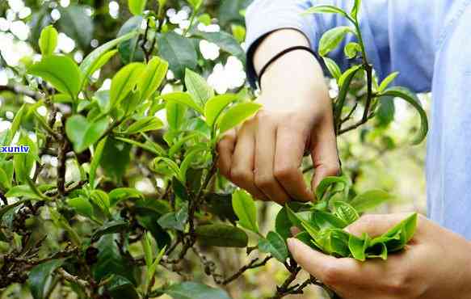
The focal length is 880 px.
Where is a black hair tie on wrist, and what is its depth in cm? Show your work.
Pixel: (279, 56)
Opposite edges: (258, 74), (309, 47)
Size in the image = √((309 - 258)² + (74 - 47)²) = 58 px
Physical size ≈ 5.8 cm
Distance = focal length · physical size / size in the image = 880 · 5.8 / 58 = 88.0 cm
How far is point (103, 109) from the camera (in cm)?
67.0
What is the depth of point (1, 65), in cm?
114.1
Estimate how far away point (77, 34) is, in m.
1.024
